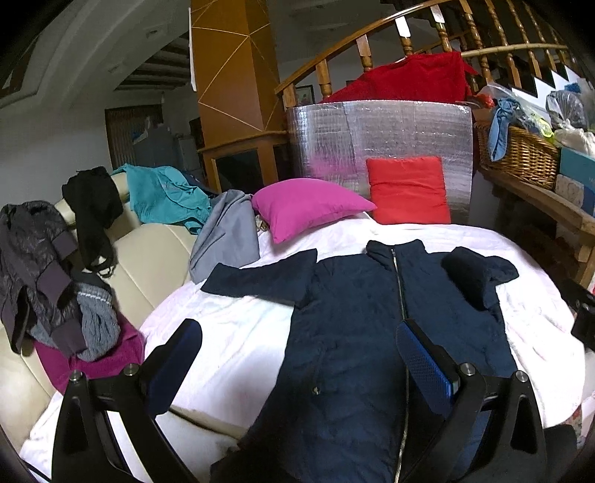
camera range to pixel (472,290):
40.4 centimeters
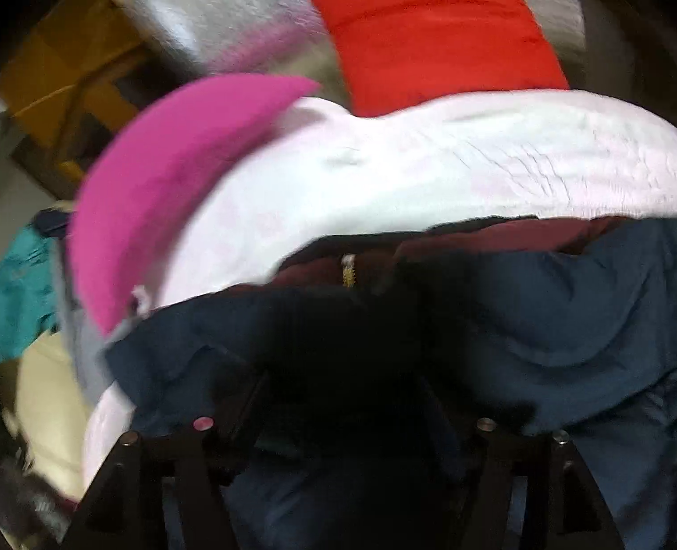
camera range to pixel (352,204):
25.9 centimeters
